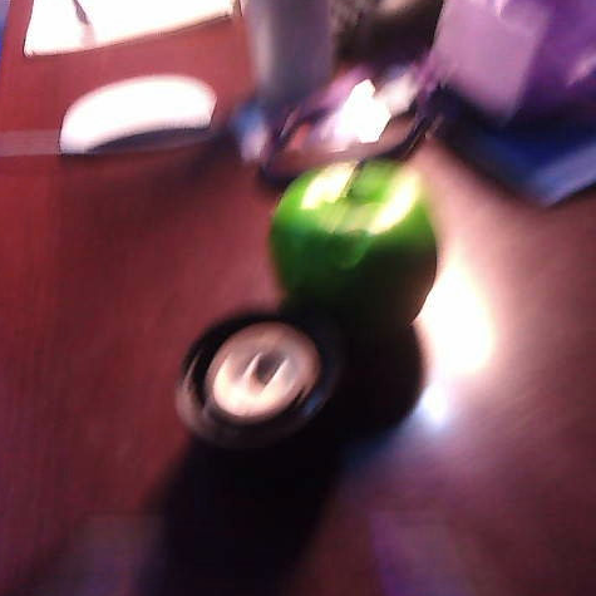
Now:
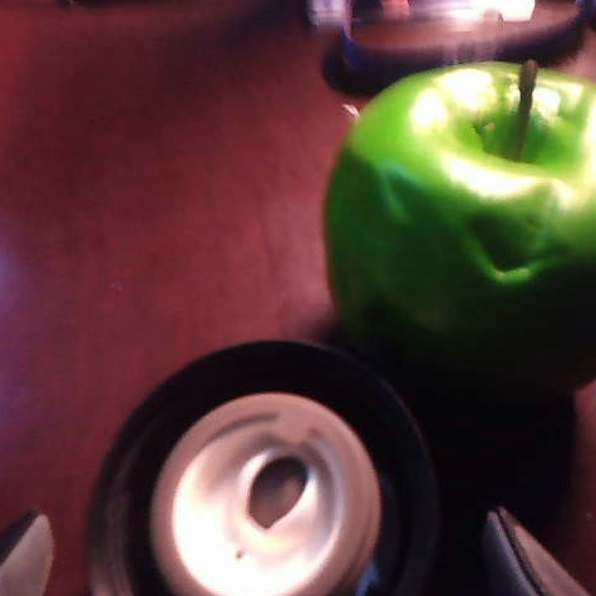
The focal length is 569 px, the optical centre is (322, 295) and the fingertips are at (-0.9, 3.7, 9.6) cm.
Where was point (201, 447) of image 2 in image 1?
[227, 353]
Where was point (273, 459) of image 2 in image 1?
[263, 356]
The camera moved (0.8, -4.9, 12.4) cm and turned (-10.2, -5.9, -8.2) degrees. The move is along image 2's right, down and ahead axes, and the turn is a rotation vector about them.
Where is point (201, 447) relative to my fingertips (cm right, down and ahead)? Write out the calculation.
Same point in image 1: (227, 353)
Lens distortion: small
Corrected for the turn = (227, 353) rotated by (10.2, 5.9, 8.2) degrees = (286, 242)
Disparity in y = 242 - 447 = -205 px
Pixels from centre = 242 - 295 = -53 px
Depth = (focal length × move down - pixels from centre × move ahead) / disparity = (569 × (-4.9) - (-53) × 12.4) / (-205) = (-2788.1 - (-657.2)) / (-205) = -2130.9 / (-205) = 10.4 cm
Right of the camera = (x - centre x) × depth / focal length = (201 - 322) × 10.4 / 569 = -2.2 cm
Down from the camera = (y - centre y) × depth / focal length = (447 - 295) × 10.4 / 569 = 2.8 cm
Offset = (right, down, depth) - fingertips = (-2.2, 2.8, 10.4) - (-0.9, 3.7, 9.6) = (-1.3, -0.9, 0.8) cm
Between the fingers? maybe
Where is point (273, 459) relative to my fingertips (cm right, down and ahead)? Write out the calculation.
Same point in image 1: (263, 356)
Lens distortion: small
Corrected for the turn = (263, 356) rotated by (10.2, 5.9, 8.2) degrees = (321, 250)
Disparity in y = 250 - 459 = -209 px
Pixels from centre = 250 - 295 = -45 px
Depth = (focal length × move down - pixels from centre × move ahead) / disparity = (569 × (-4.9) - (-45) × 12.4) / (-209) = (-2788.1 - (-558)) / (-209) = -2230.1 / (-209) = 10.7 cm
Right of the camera = (x - centre x) × depth / focal length = (273 - 322) × 10.7 / 569 = -0.9 cm
Down from the camera = (y - centre y) × depth / focal length = (459 - 295) × 10.7 / 569 = 3.1 cm
Offset = (right, down, depth) - fingertips = (-0.9, 3.1, 10.7) - (-0.9, 3.7, 9.6) = (0.0, -0.6, 1.1) cm
Between the fingers? maybe
